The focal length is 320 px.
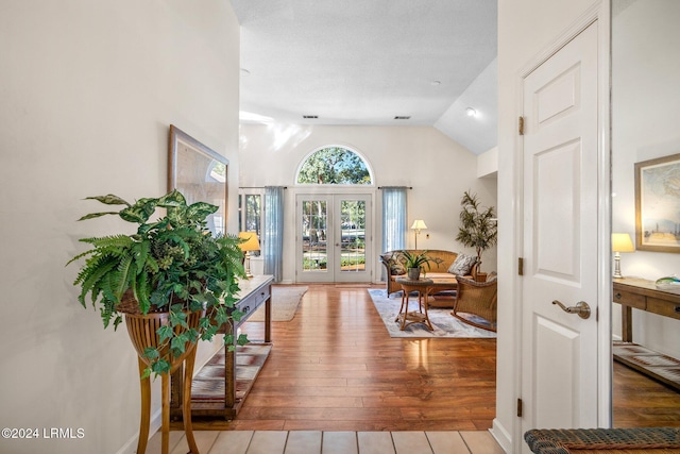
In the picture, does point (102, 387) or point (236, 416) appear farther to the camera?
point (236, 416)

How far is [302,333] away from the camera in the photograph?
159 inches

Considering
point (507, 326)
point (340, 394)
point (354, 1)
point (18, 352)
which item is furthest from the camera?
point (354, 1)

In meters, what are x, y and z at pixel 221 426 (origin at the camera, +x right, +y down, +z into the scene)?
(-0.79, 1.33, 2.14)

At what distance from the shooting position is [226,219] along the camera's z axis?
3428mm

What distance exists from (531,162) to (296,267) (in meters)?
6.30

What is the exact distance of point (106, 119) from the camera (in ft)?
5.38

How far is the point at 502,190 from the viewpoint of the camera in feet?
6.76

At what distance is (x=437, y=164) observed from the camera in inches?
304

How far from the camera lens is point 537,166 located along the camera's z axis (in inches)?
68.2

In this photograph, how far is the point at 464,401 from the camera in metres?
2.49

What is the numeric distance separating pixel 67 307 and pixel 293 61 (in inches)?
169

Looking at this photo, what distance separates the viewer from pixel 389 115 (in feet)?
22.9

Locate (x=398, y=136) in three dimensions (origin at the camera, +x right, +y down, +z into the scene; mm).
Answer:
(1409, -2158, 7711)

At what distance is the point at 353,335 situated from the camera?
13.0 feet

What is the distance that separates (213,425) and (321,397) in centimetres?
80

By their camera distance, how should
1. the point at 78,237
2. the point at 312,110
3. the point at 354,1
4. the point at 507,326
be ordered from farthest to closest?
the point at 312,110, the point at 354,1, the point at 507,326, the point at 78,237

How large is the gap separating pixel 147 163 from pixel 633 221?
249 cm

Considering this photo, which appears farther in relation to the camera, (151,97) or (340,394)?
(340,394)

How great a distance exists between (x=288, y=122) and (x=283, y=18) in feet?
12.6

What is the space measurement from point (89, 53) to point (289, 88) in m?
4.40

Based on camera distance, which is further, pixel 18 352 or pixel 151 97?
pixel 151 97

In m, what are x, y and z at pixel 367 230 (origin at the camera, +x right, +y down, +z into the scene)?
(0.64, 0.08, 7.66)
